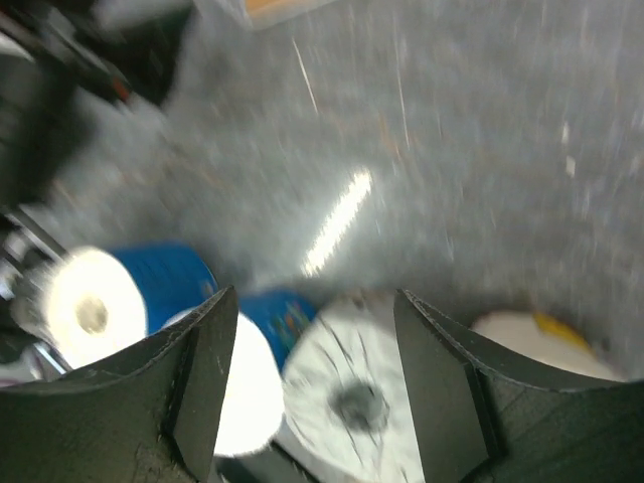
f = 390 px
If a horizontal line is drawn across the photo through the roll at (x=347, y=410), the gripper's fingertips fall above it.
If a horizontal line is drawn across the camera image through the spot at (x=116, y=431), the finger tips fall above it.
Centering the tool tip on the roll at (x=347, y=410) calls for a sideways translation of 1.9cm right.
